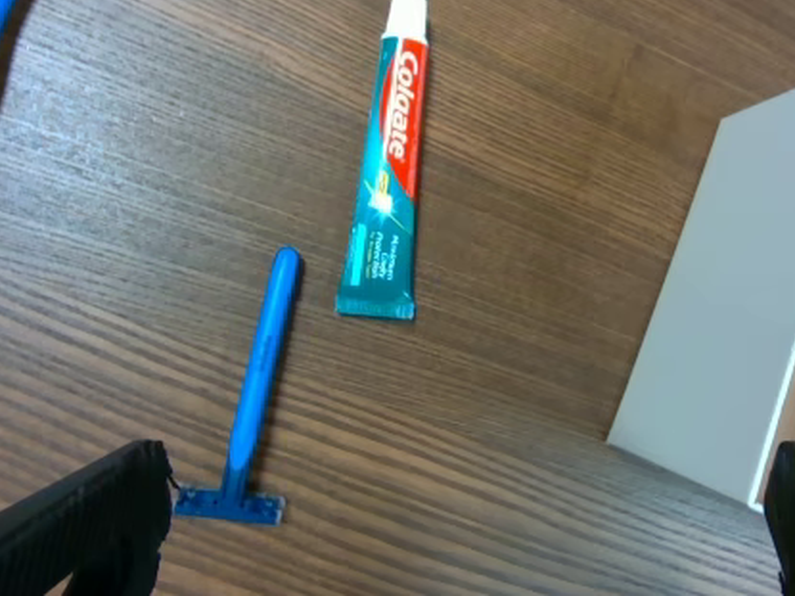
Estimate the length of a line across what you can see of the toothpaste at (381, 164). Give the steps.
True size ~ 13.7 cm
Opposite edges: (374, 318), (389, 9)
Size in pixels = sqrt((389 - 374)**2 + (318 - 9)**2) = 309 px
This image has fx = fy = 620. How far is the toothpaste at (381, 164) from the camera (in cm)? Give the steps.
Depth = focal length * true size / size in pixels = 620 * 13.7 / 309 = 27.5 cm
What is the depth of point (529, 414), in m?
0.295
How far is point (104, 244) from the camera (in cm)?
25.1
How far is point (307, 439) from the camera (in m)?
0.267
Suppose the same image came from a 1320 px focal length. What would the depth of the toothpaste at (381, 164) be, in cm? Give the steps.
Depth = focal length * true size / size in pixels = 1320 * 13.7 / 309 = 58.5 cm
